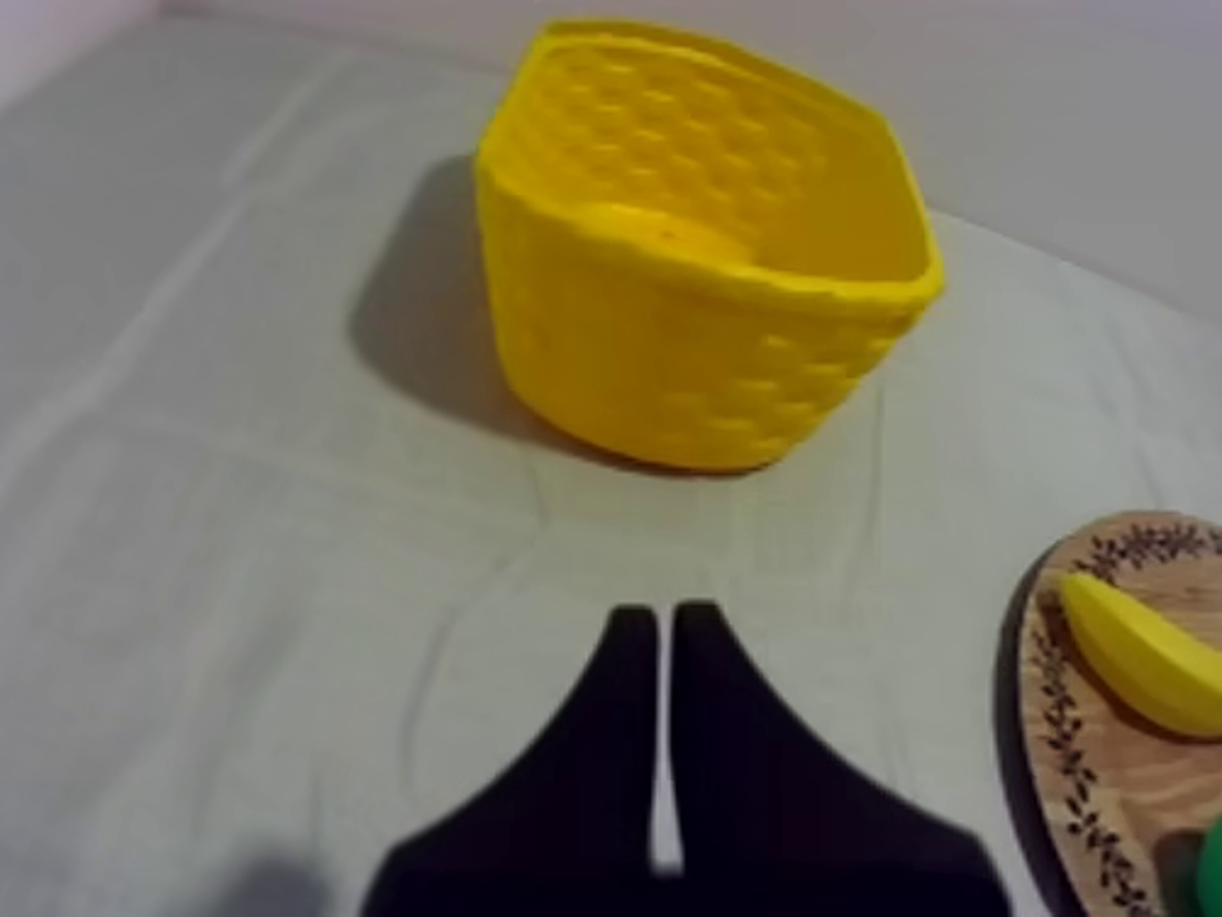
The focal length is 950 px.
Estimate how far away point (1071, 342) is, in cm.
61.3
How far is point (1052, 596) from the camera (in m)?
0.40
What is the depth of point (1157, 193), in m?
0.66
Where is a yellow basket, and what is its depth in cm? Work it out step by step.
Position in the image: (686, 367)
Edges: (474, 165), (893, 344)
Apparent span = sqrt((893 - 474)^2 + (344 - 165)^2) = 456 px
Real span: about 17.2 cm
Depth = focal length * real span / apparent span = 950 * 17.2 / 456 = 35.8 cm
